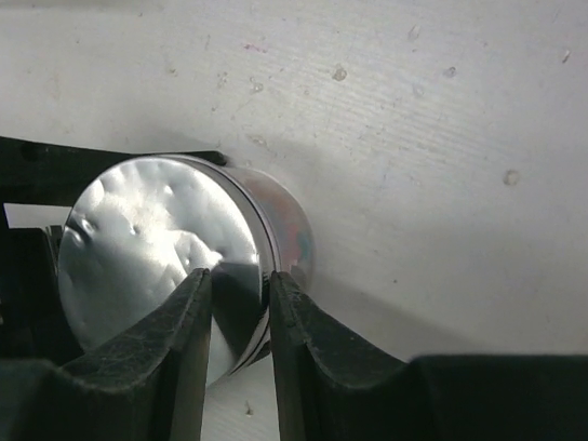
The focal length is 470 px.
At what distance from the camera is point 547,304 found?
0.598 feet

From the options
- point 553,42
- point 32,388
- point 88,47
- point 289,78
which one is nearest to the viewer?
point 32,388

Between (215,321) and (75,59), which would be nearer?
(215,321)

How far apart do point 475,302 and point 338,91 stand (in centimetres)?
10.1

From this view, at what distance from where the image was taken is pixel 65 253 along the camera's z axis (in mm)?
160

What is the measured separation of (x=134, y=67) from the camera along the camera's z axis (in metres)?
0.226

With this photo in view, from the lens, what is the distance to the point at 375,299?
0.653 ft

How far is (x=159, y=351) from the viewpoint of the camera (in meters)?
0.081

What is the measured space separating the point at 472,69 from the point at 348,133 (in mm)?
52

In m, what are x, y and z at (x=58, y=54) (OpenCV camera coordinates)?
(-0.125, -0.088, 0.238)

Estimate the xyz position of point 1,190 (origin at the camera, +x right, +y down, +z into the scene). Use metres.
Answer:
(-0.100, -0.010, 0.151)

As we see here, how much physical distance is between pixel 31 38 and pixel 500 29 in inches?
9.06

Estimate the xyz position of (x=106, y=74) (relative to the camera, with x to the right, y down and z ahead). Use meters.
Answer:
(-0.095, -0.075, 0.230)

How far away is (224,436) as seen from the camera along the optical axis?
0.221 m

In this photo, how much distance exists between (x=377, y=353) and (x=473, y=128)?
13.0cm

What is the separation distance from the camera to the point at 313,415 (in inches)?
2.50

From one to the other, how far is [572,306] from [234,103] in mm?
158

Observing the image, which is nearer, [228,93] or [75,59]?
[228,93]

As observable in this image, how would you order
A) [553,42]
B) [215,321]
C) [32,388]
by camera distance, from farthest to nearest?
[553,42], [215,321], [32,388]

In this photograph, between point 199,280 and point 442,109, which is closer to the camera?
point 199,280

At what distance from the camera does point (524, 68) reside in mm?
181

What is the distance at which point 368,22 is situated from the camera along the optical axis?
196 mm

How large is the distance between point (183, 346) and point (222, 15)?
6.83 inches
